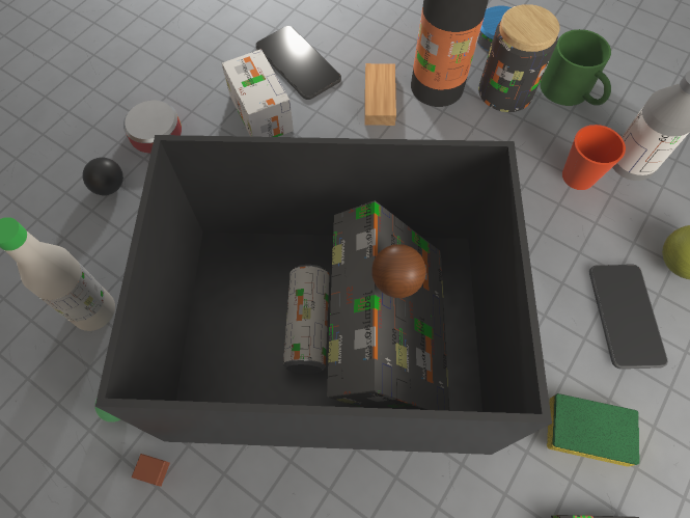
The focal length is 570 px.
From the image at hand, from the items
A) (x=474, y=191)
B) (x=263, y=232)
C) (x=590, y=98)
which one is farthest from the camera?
(x=590, y=98)

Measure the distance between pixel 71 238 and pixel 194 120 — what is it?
267mm

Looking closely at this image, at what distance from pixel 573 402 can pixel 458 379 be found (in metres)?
0.137

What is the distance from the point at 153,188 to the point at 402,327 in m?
0.313

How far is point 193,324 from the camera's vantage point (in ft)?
2.489

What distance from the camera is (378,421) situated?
51.8 centimetres

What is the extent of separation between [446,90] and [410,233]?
0.307 metres

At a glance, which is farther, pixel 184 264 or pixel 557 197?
pixel 557 197

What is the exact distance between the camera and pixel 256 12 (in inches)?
40.13

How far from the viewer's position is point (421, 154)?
0.637 metres

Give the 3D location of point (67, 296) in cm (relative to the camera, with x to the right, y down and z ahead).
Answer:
(-32.8, 4.4, 66.0)

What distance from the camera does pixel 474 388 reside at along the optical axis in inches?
28.53

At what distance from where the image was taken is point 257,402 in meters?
0.715

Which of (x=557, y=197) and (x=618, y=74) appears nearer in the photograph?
(x=557, y=197)

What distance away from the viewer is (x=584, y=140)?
831 millimetres

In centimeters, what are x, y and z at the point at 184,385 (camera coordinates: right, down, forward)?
(-20.7, 16.3, 72.3)

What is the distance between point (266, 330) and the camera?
2.479 feet
